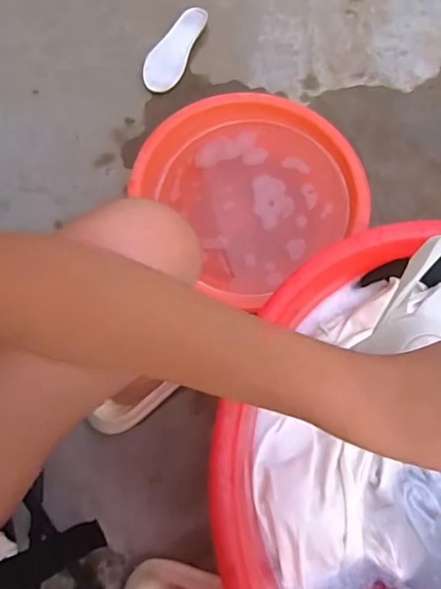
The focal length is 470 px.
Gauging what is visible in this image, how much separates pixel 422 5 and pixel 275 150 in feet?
1.885

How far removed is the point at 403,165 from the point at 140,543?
2.394 feet

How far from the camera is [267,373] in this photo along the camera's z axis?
21.3 centimetres

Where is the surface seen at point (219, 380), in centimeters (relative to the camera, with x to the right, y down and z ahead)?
(0.0, 3.5, 22.8)

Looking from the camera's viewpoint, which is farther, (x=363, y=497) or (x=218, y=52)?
(x=218, y=52)

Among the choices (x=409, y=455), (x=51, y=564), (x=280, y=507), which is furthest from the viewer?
(x=280, y=507)

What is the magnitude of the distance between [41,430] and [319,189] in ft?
1.707

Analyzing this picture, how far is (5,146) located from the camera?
867 mm

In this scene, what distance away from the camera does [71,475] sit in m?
0.716

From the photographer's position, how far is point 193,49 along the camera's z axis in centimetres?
87.7

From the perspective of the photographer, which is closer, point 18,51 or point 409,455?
point 409,455

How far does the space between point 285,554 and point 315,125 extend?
1.872 feet

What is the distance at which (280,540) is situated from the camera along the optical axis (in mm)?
600

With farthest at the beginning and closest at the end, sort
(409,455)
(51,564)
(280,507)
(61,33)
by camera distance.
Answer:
(61,33) → (280,507) → (51,564) → (409,455)

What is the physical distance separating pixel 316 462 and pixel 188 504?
0.196 m

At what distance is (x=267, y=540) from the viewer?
607 mm

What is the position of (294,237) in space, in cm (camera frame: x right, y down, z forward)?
(11.5, -9.7, 71.6)

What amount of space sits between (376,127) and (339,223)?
0.939ft

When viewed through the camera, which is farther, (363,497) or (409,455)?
(363,497)

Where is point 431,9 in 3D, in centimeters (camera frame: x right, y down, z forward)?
(47.2, -63.7, 91.7)

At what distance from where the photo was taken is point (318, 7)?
91.4cm

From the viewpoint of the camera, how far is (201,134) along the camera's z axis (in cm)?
74.8

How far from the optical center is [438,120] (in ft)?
2.796
